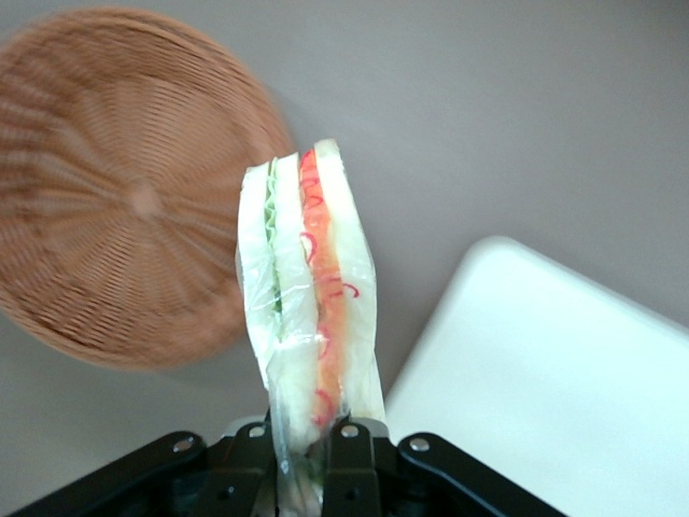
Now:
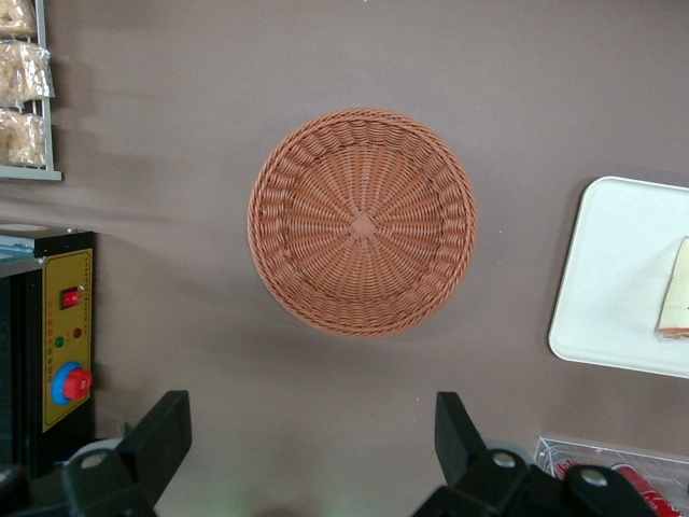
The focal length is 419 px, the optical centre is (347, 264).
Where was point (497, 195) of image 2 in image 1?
hidden
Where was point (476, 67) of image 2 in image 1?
[377, 24]
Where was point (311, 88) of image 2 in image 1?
out of view
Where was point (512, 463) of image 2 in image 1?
on the gripper
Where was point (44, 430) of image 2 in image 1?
out of view
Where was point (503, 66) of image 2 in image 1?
[416, 36]
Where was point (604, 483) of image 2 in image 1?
on the gripper
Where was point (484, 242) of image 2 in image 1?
hidden
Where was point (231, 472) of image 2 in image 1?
out of view
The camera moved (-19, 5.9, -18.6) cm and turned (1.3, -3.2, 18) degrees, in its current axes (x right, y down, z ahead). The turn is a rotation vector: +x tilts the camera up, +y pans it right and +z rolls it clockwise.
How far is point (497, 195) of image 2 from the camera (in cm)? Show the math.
In image 1: hidden, so can't triangulate
Depth by eye ~ 57.7 cm
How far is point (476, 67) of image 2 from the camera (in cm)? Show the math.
In image 1: (377, 24)
Lens distortion: small
Corrected for the turn = (377, 24) rotated by (-1.3, 3.2, -18) degrees = (326, 35)
Shift in x = 326 - 476 = -150 px
Pixels from centre = 326 - 347 = -21 px
Depth = (focal length * move right - pixels from centre * move ahead) / shift = (419 * (-19) - (-21) * (-18.6)) / (-150) = (-7961 - 390.6) / (-150) = -8351.6 / (-150) = 55.7 cm
